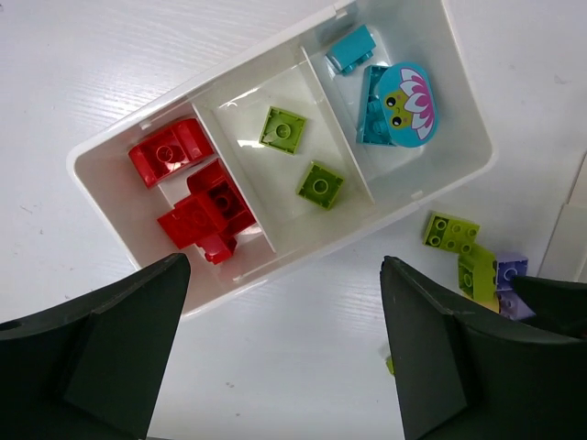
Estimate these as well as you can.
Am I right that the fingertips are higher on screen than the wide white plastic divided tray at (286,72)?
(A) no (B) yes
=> A
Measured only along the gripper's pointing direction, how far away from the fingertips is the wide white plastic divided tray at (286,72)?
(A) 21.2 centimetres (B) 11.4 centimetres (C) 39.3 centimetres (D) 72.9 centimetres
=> A
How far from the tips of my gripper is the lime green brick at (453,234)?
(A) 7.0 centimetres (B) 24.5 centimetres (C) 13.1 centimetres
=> B
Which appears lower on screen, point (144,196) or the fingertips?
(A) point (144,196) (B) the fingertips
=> B
